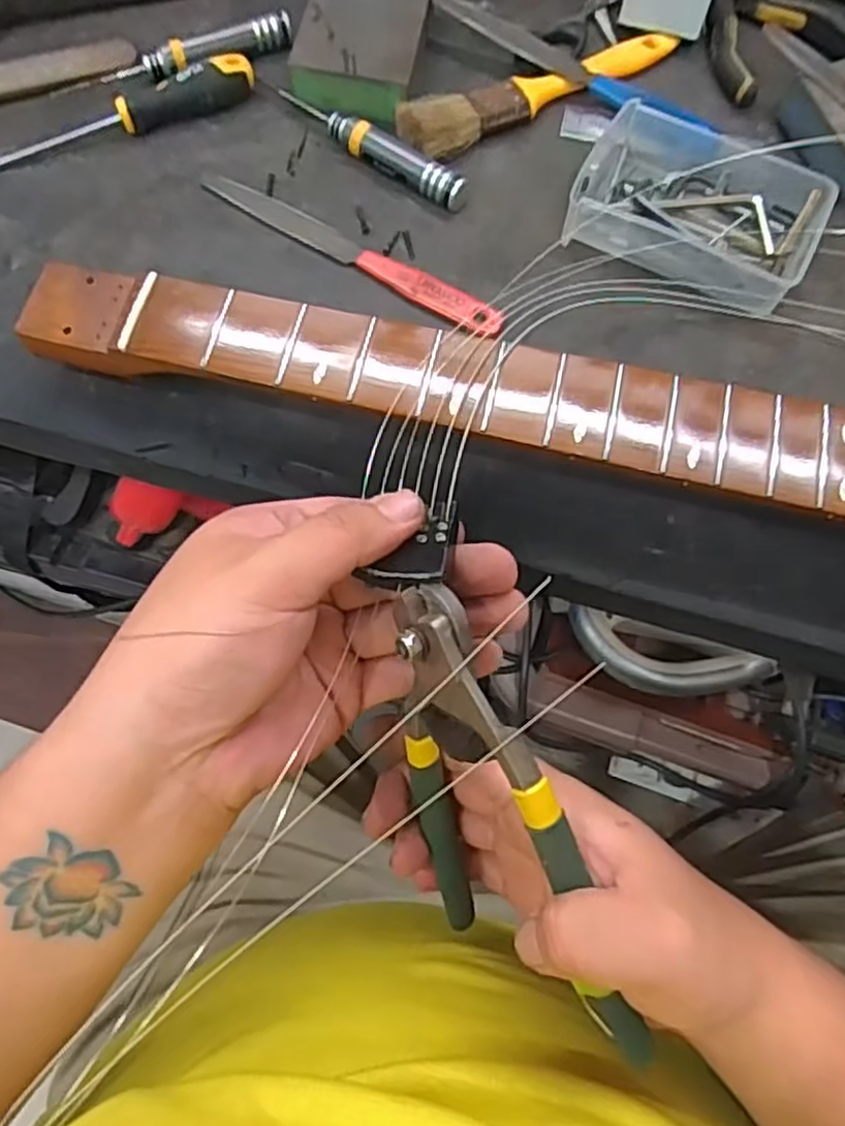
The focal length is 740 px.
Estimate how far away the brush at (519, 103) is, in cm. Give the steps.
Opposite edges: (394, 128), (675, 49)
Physical size across the line of sight: about 16.9 cm
Size in the image = sqrt((675 - 394)^2 + (128 - 49)^2) = 292 px
Distance = focal length * physical size / size in the image = 740 * 16.9 / 292 = 42.8 cm
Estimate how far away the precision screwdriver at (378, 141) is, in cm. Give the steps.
Opposite edges: (264, 84), (464, 200)
Physical size across the line of sight: about 13.0 cm
Size in the image = sqrt((464 - 264)^2 + (200 - 84)^2) = 231 px
Distance = focal length * physical size / size in the image = 740 * 13.0 / 231 = 41.6 cm
